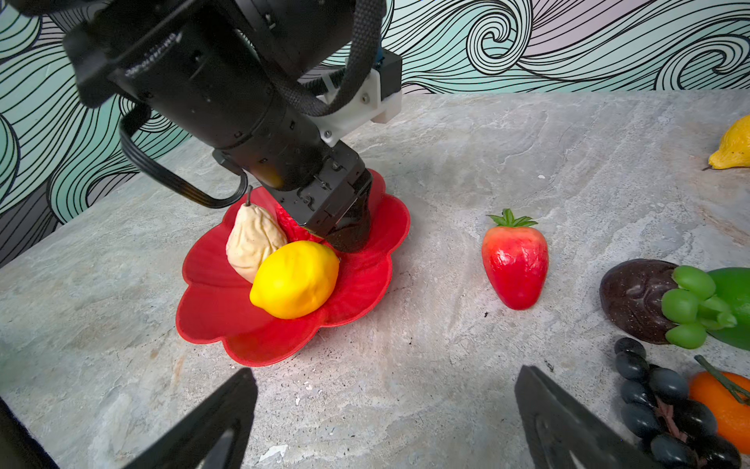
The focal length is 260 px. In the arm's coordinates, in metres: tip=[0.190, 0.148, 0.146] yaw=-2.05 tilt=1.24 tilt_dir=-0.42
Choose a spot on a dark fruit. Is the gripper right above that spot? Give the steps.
Dark fruit: at (631, 365)
Where the gripper would land: (413, 444)
Gap right in the picture ~ 0.156 m
Gap up in the picture ~ 0.034 m
Picture right, in the arm's axes = (cos(yaw), sin(yaw)) = (cos(-2.05), sin(-2.05)) = (-0.461, -0.887)
Picture up, in the arm's axes = (-sin(yaw), cos(yaw)) = (0.887, -0.461)
Move = gap right * picture right + gap up * picture up = 0.156 * (-0.461, -0.887) + 0.034 * (0.887, -0.461) = (-0.042, -0.154) m
New position = tip + move = (0.190, 0.148) + (-0.042, -0.154) = (0.148, -0.006) m
Length of the move = sqrt((-0.042)**2 + (-0.154)**2) = 0.160 m
Lined up (within 0.02 m)? 0.160 >= 0.02, so no
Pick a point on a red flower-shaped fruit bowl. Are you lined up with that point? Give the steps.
Red flower-shaped fruit bowl: at (217, 313)
Where the gripper would land: (413, 444)
Gap right in the picture ~ -0.188 m
Gap up in the picture ~ 0.099 m
Picture right, in the arm's axes = (cos(yaw), sin(yaw)) = (cos(-2.05), sin(-2.05)) = (-0.461, -0.887)
Picture up, in the arm's axes = (-sin(yaw), cos(yaw)) = (0.887, -0.461)
Move = gap right * picture right + gap up * picture up = -0.188 * (-0.461, -0.887) + 0.099 * (0.887, -0.461) = (0.174, 0.121) m
New position = tip + move = (0.190, 0.148) + (0.174, 0.121) = (0.364, 0.269) m
Length of the move = sqrt(0.174**2 + 0.121**2) = 0.212 m
Lined up (within 0.02 m)? 0.212 >= 0.02, so no
